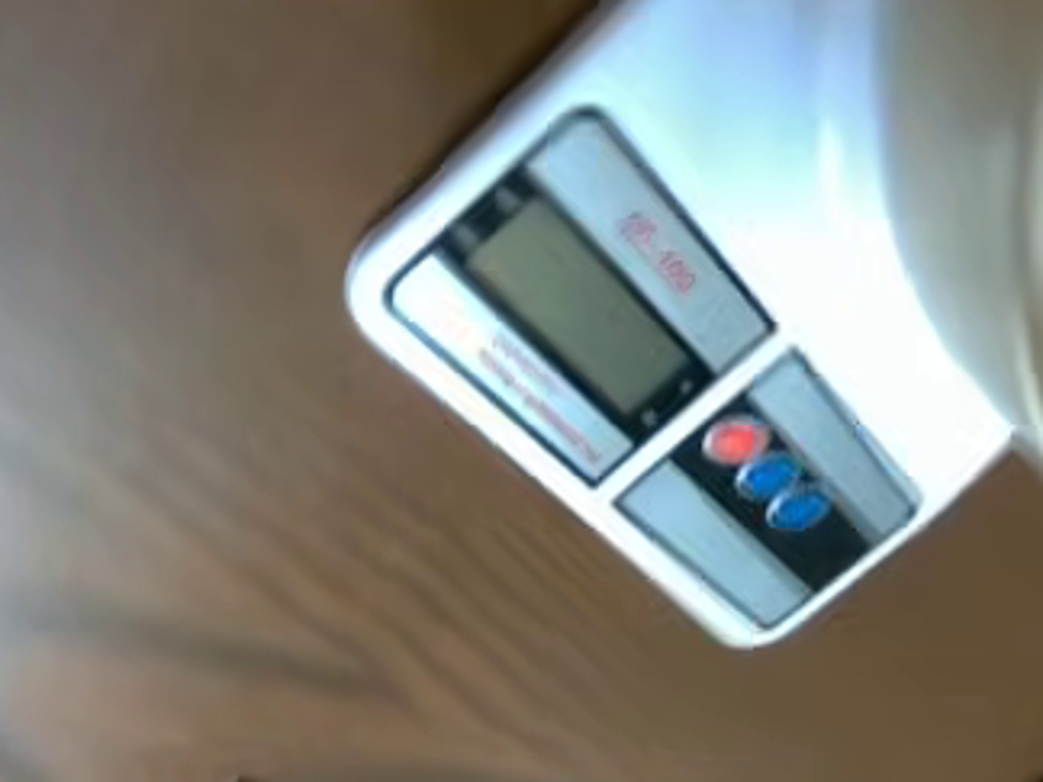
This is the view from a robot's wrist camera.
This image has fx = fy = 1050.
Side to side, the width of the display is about 0.020 metres.
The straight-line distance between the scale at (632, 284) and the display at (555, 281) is 0.016 metres.
